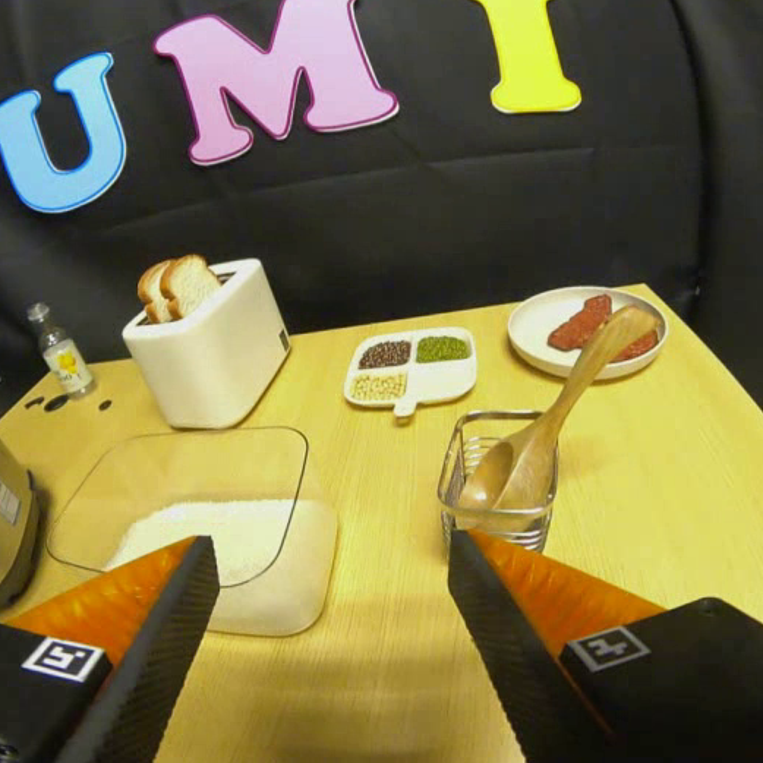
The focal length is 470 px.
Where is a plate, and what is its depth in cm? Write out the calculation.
Position in the image: (437, 380)
Endpoints: (343, 382), (477, 365)
Apparent size = √((477 - 343)² + (382 - 365)²) = 135 px
Physical size ≈ 17.1 cm
Depth = focal length · physical size / apparent size = 470 · 17.1 / 135 = 59.5 cm
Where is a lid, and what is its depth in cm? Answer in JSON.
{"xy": [177, 486], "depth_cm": 45.0}
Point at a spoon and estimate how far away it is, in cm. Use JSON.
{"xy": [508, 482], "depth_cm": 30.3}
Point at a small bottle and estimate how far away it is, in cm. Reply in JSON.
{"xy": [53, 340], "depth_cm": 74.1}
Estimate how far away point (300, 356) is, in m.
0.717
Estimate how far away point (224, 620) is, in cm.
27.5
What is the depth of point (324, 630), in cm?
29.1
